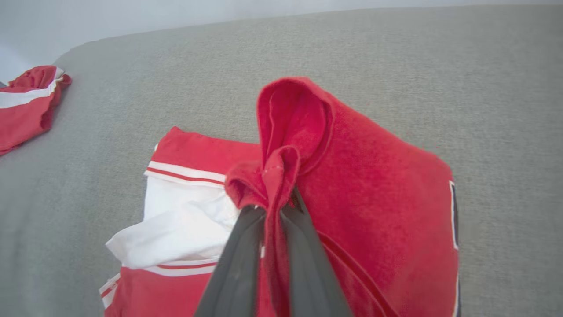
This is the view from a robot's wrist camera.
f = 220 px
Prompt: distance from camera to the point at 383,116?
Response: 20.4 cm.

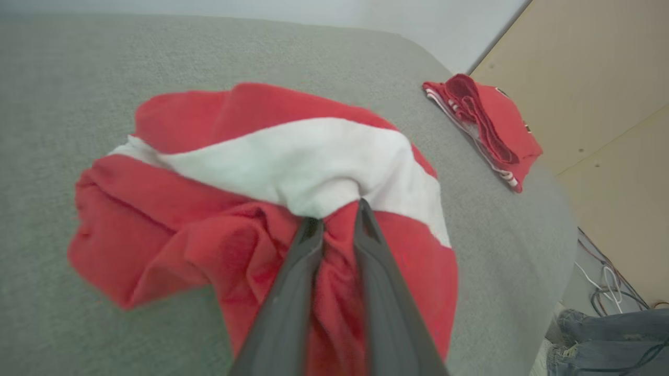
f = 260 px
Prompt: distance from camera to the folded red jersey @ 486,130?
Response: 29.7 cm.

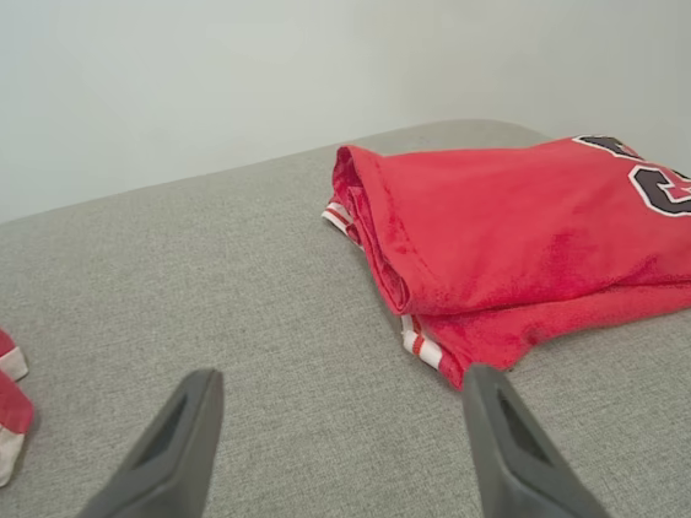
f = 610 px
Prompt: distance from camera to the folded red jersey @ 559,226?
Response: 27.5 cm.

